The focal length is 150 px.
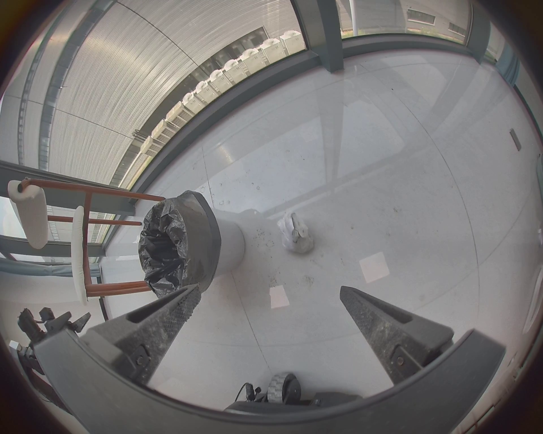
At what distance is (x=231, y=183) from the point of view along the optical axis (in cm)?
52.1

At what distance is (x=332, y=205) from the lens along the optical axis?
0.39 metres

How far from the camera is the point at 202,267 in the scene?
26.0 cm

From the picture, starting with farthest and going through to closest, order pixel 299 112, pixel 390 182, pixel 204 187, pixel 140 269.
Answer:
1. pixel 140 269
2. pixel 204 187
3. pixel 299 112
4. pixel 390 182

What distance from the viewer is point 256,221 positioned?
46.6 cm

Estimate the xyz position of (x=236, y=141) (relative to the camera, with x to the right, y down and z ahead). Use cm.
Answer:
(-13.3, -30.0, 53.4)

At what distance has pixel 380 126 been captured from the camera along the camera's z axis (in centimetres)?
34.4

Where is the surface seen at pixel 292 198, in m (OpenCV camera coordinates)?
(0.066, -0.058, 0.430)

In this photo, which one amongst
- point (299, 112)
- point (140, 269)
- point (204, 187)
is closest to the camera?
point (299, 112)

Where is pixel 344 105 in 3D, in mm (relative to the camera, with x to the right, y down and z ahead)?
(251, -381, 390)

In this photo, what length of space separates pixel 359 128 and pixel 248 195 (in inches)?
16.42

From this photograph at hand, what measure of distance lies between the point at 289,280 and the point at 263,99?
68.9 centimetres

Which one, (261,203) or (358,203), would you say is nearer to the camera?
(358,203)

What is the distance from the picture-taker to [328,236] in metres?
0.38

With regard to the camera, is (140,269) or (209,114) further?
(140,269)

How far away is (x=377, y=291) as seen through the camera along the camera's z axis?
31.1 centimetres

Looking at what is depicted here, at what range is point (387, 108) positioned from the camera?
33.4 cm

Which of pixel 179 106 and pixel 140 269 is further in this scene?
pixel 140 269

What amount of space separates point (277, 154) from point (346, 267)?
1.312 ft

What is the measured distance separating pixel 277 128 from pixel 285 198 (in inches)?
10.19

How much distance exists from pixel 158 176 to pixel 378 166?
106.4cm

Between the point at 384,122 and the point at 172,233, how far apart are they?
0.66 meters

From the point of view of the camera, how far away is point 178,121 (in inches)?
22.69
